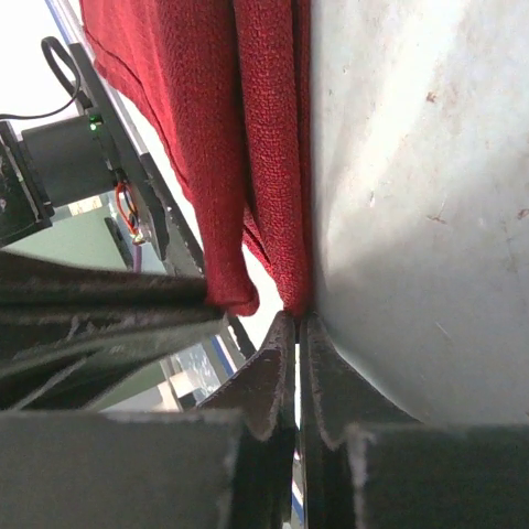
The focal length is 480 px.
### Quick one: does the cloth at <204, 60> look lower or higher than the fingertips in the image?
Higher

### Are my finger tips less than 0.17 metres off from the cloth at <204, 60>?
Yes

